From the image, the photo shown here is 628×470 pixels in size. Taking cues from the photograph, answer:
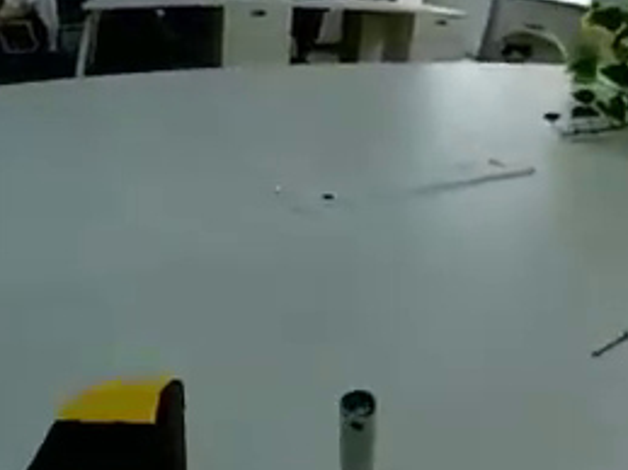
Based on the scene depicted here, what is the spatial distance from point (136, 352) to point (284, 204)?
21.4 cm

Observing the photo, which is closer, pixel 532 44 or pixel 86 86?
pixel 86 86

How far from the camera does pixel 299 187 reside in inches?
19.33

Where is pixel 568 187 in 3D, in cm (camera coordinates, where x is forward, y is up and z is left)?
(51.4, 4.8, -27.9)

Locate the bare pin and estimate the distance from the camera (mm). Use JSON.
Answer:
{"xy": [357, 446], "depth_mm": 184}

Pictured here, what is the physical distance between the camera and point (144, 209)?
0.44 meters

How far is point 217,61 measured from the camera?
287.9 cm

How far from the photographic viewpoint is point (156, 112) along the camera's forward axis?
2.261 ft

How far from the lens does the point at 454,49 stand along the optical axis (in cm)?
320.3

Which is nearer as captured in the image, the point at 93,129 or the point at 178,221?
the point at 178,221

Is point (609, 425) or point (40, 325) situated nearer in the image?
point (609, 425)

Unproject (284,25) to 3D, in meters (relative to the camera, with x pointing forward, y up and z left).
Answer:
(2.746, 1.174, 0.198)

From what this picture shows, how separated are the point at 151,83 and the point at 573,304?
0.75m

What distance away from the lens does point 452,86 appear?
0.94 m

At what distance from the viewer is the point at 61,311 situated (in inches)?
12.21

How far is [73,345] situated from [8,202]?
22.7 centimetres

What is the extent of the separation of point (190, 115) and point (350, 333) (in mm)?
477

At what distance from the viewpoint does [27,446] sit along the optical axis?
215mm
